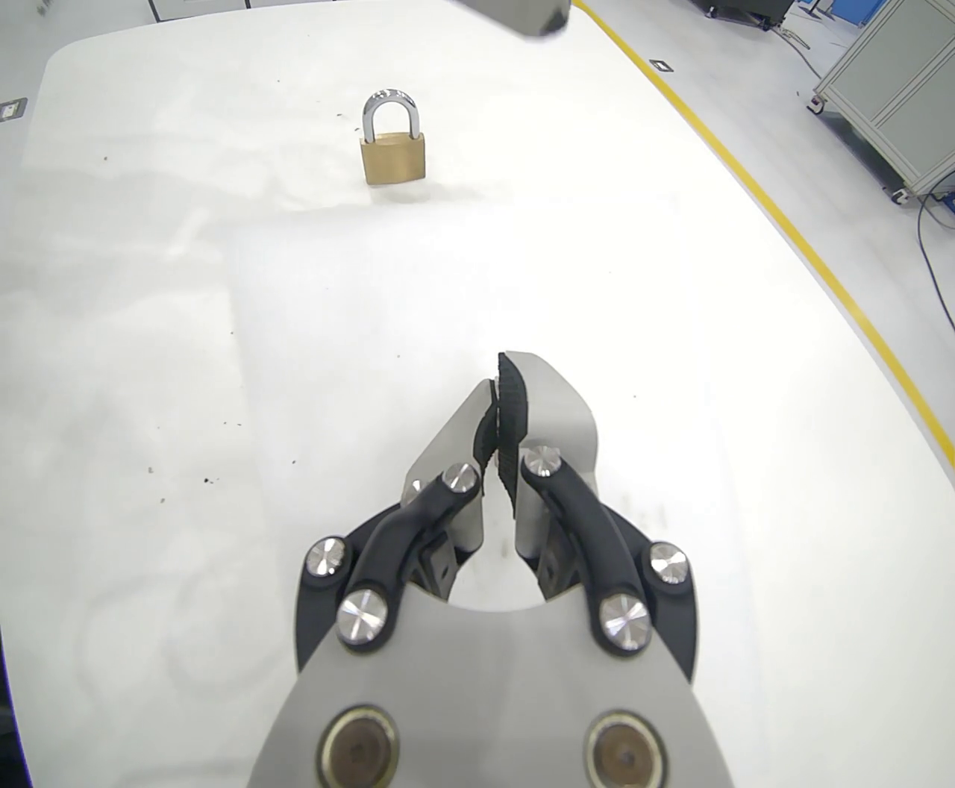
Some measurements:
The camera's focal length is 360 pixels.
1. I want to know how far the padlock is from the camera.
10 inches
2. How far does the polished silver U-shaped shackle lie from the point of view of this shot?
9 inches
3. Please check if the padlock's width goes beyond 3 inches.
no
